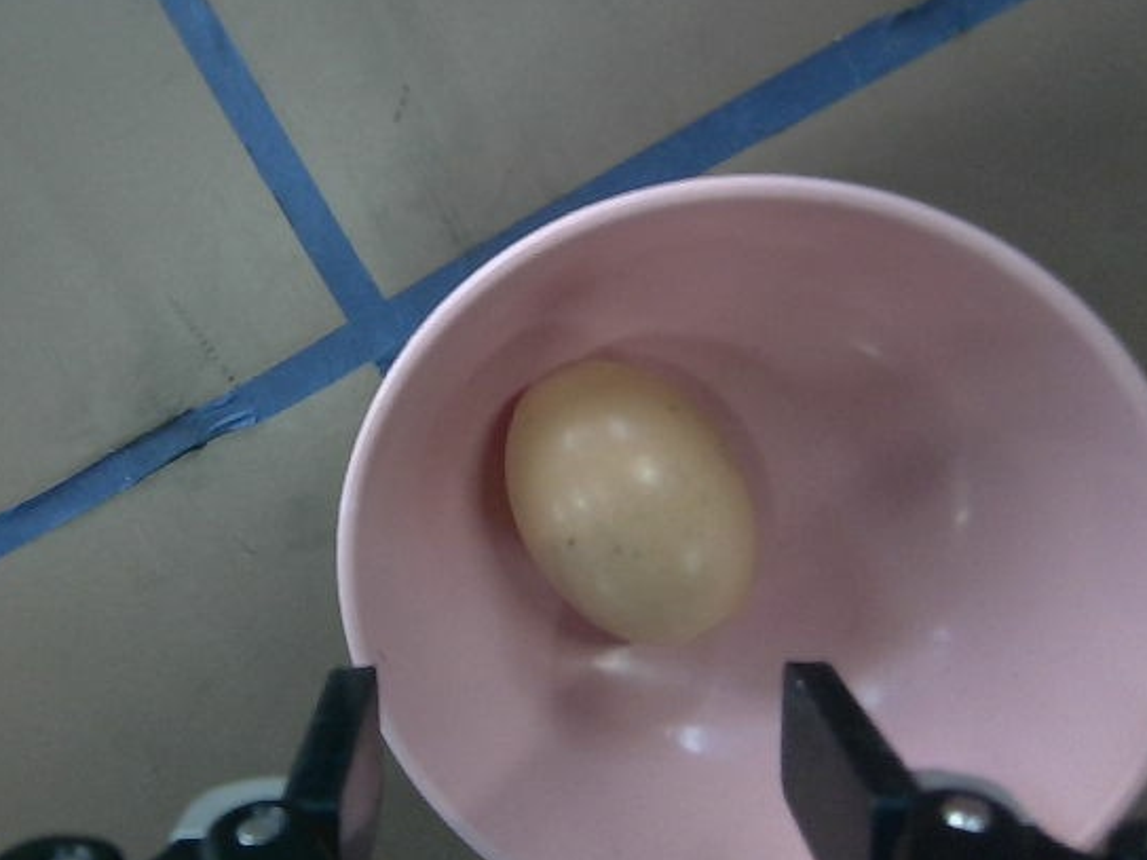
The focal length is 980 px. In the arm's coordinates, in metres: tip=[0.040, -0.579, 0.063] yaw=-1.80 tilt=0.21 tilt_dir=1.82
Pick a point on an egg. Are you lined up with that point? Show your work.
Egg: at (628, 491)
Going straight down, the gripper lands at: (593, 628)
Error right in the picture ≈ 0.006 m
Error up in the picture ≈ 0.028 m
Picture right, in the arm's axes = (cos(yaw), sin(yaw)) = (cos(-1.80), sin(-1.80)) = (-0.227, -0.974)
Picture up, in the arm's axes = (-sin(yaw), cos(yaw)) = (0.974, -0.227)
Move = error right × picture right + error up × picture up = 0.006 × (-0.227, -0.974) + 0.028 × (0.974, -0.227) = (0.026, -0.012) m
New position = tip + move = (0.040, -0.579) + (0.026, -0.012) = (0.066, -0.591) m
Length of the move = √(0.026² + (-0.012)²) = 0.029 m
Lined up (within 0.02 m)? 0.029 ≥ 0.02, so no
